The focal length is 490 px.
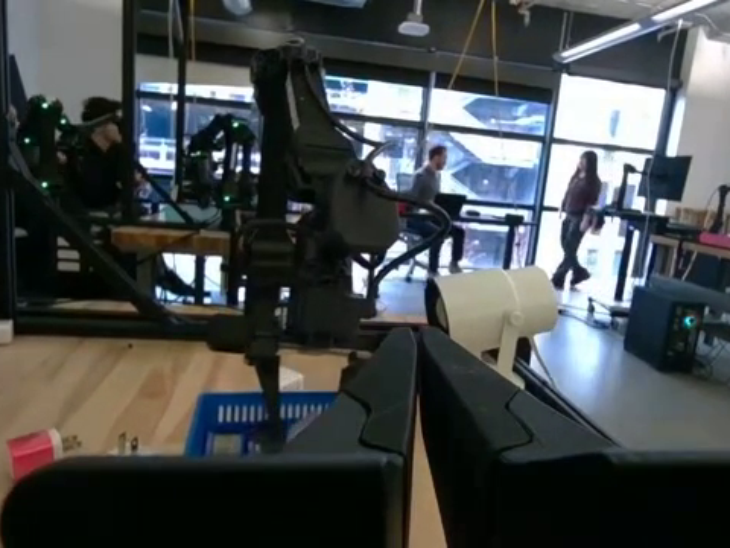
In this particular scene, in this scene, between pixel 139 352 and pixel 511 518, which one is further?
pixel 139 352

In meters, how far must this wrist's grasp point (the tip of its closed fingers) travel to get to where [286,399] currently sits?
0.387

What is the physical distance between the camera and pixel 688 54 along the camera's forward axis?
4.209 meters

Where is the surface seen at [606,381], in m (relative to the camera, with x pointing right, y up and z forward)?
(1.400, -0.622, 2.828)

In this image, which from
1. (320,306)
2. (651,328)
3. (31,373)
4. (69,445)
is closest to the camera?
(320,306)

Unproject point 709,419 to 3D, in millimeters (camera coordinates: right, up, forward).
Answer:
(1736, -732, 2429)

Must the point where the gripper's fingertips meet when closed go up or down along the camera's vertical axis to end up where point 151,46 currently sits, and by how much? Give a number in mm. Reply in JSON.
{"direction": "up", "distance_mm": 1673}

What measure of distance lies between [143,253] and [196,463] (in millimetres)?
1798

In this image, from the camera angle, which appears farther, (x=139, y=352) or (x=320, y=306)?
(x=139, y=352)

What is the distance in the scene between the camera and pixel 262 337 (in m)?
0.423

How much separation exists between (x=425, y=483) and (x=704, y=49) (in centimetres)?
521.0

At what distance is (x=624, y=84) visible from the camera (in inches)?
173.06

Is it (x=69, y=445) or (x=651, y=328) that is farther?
(x=651, y=328)

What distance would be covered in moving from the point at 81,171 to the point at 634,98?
4530mm

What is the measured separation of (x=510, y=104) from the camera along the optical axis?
435.8 centimetres

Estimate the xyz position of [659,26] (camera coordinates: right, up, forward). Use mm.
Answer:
(2023, 1697, 3297)

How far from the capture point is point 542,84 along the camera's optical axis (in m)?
4.323

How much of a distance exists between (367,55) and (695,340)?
3.214 m

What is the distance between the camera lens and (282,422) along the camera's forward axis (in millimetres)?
461

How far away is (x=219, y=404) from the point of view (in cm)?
45.7

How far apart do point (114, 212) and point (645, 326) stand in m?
3.128

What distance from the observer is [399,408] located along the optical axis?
0.229 feet

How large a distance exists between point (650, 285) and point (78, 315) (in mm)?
3415

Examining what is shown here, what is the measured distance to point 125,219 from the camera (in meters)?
1.783

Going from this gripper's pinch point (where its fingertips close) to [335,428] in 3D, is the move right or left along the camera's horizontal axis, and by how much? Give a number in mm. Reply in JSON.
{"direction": "left", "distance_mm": 17}

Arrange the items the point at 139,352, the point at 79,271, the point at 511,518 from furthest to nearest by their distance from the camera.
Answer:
1. the point at 79,271
2. the point at 139,352
3. the point at 511,518

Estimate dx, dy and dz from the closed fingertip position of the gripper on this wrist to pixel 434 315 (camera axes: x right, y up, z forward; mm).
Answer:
(80, -38, 552)
